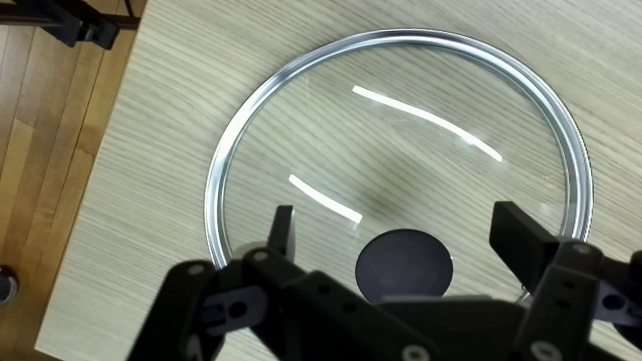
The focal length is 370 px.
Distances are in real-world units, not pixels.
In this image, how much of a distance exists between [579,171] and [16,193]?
1454 mm

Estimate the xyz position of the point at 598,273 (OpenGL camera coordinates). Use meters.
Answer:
(0.075, -0.027, -0.100)

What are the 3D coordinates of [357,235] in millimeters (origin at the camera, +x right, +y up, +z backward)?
(26, -46, -288)

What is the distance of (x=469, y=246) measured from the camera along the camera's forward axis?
0.941 feet

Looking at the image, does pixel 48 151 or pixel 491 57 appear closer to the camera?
pixel 491 57

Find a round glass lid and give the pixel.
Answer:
[411,125]

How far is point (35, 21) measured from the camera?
25.8 cm

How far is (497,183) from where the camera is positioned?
268mm

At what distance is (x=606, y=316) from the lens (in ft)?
0.359

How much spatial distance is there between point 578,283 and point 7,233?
1.577m

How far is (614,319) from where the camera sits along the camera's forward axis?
0.109m

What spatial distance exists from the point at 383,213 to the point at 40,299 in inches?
59.63

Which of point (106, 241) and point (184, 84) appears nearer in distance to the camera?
point (184, 84)

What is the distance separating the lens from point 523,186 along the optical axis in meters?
0.268

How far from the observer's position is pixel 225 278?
0.110 meters

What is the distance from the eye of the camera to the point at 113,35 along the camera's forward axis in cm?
30.0

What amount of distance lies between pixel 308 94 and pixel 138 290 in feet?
0.736

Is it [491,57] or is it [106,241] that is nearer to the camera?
[491,57]
